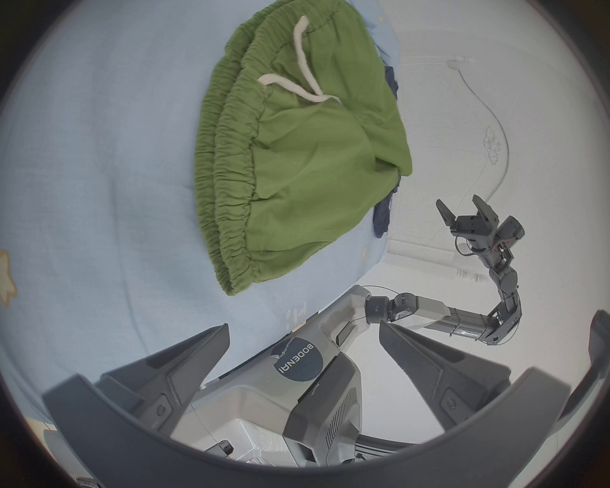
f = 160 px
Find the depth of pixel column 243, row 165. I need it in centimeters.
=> Approximately 10.3 cm.
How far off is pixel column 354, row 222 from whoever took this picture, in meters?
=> Close to 0.269 m.
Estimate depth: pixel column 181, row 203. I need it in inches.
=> I'd estimate 3.6 in.
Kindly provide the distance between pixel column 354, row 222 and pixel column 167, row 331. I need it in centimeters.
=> About 27.6 cm, straight-line.
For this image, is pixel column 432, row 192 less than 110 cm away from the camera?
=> yes
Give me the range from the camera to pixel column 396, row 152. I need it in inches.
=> Looks like 12.2 in.
